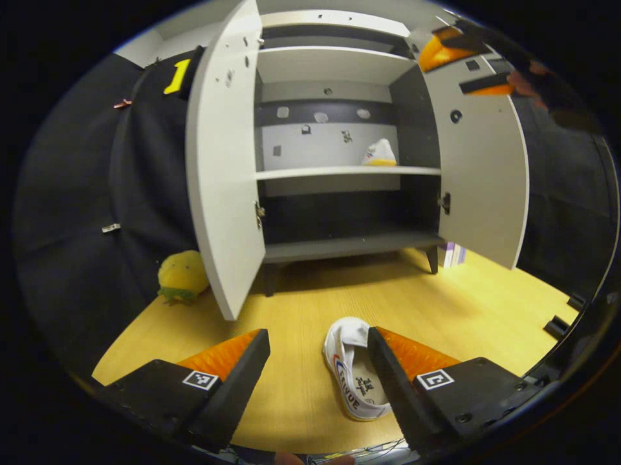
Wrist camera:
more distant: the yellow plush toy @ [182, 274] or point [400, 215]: point [400, 215]
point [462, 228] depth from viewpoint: 15 inches
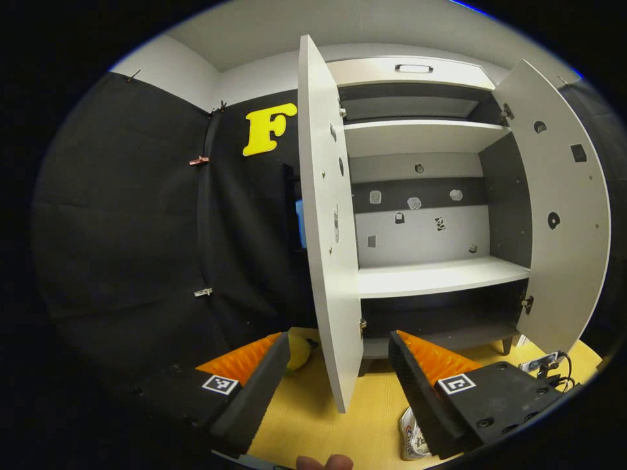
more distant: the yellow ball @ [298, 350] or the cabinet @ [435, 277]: the yellow ball
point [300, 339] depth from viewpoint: 24 inches
